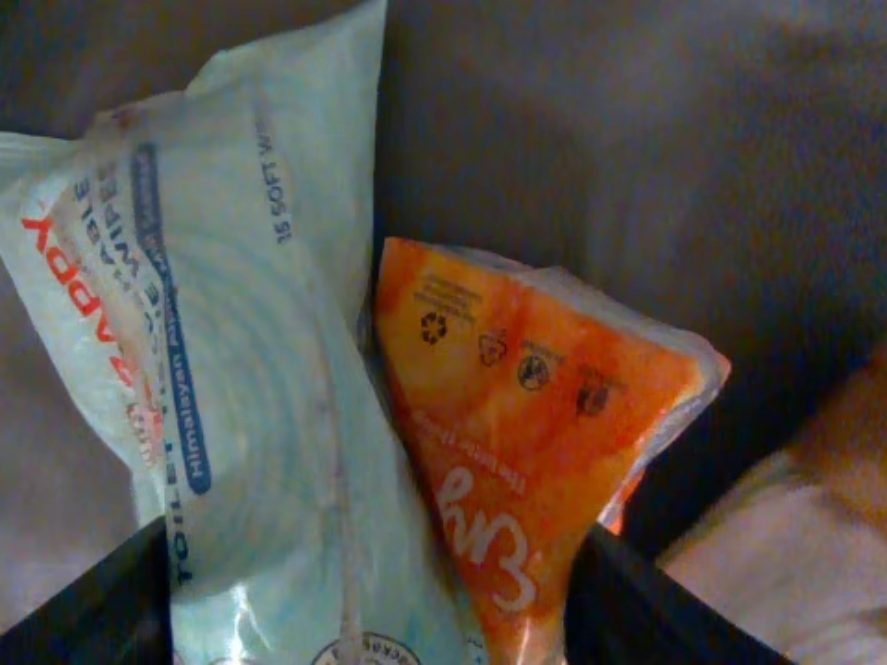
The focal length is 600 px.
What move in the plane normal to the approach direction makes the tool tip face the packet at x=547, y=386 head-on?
Right by 0.025 m; up by 0.029 m.
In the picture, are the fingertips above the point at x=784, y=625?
Yes.
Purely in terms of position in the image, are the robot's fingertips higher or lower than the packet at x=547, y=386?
Lower.
